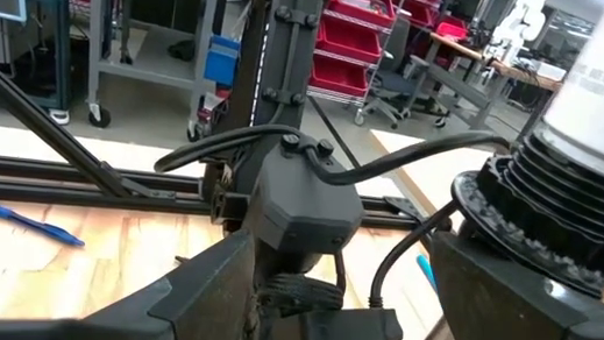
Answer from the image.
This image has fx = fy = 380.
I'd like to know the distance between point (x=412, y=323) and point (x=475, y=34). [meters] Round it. about 3.7 meters
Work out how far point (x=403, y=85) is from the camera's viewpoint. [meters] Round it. about 3.7 meters
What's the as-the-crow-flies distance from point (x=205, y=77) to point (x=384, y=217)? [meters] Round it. about 2.1 meters
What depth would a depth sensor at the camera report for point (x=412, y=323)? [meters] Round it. about 0.5 meters
